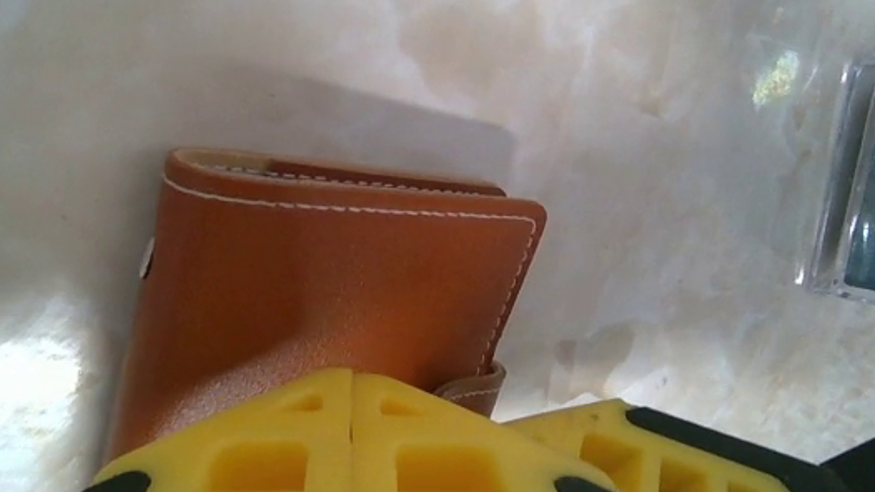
### How far apart are the fingertips and the brown card holder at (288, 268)?
2.2 cm

